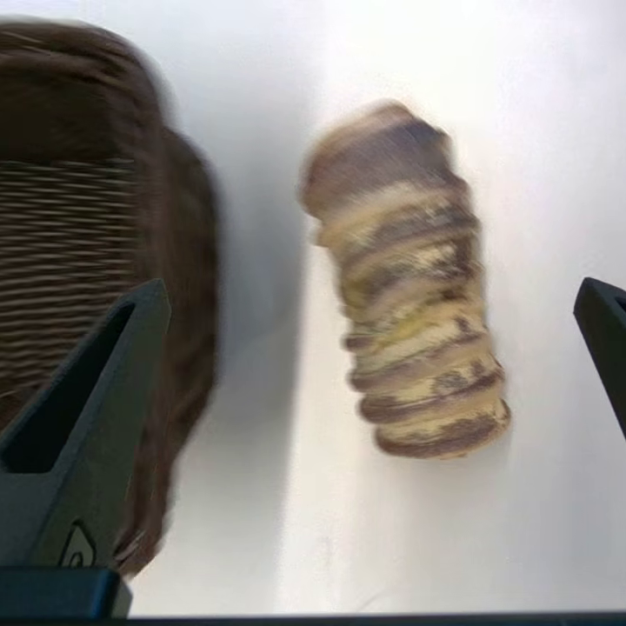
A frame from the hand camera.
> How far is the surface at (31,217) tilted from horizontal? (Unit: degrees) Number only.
1
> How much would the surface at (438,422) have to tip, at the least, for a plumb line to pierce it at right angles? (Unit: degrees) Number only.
18
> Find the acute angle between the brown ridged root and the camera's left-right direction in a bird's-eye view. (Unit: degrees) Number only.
75
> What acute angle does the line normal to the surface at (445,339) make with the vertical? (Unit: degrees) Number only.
28
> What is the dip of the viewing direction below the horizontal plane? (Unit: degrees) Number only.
71
